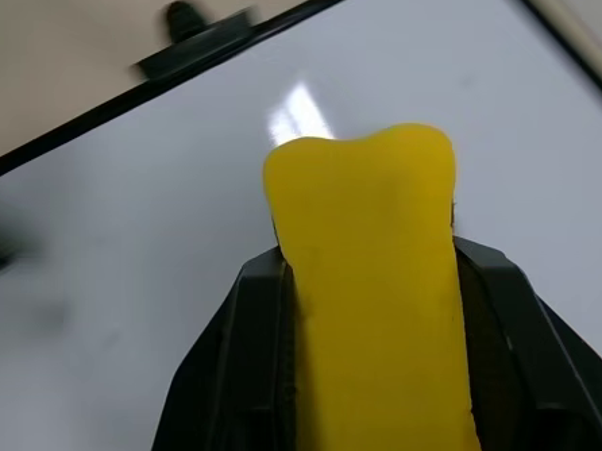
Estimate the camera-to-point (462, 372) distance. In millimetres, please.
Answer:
82
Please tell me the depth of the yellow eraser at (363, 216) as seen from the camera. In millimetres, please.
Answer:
93
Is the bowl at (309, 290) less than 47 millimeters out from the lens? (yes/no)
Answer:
Can't see any bowl
